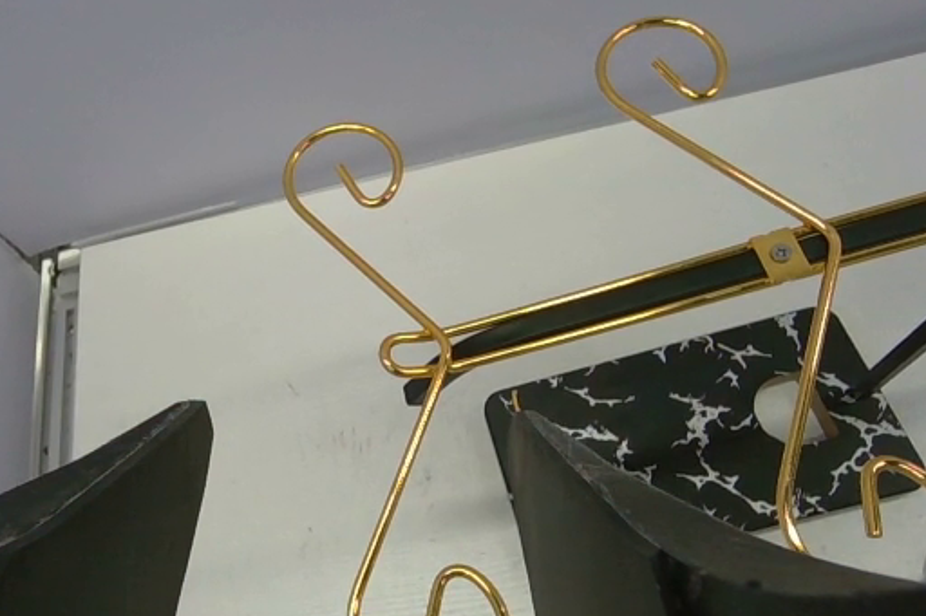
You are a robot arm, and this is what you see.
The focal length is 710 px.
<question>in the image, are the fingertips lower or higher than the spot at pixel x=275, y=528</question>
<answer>higher</answer>
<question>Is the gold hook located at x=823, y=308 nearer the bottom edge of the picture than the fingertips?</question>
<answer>no</answer>
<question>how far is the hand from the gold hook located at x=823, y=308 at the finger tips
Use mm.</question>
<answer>192</answer>
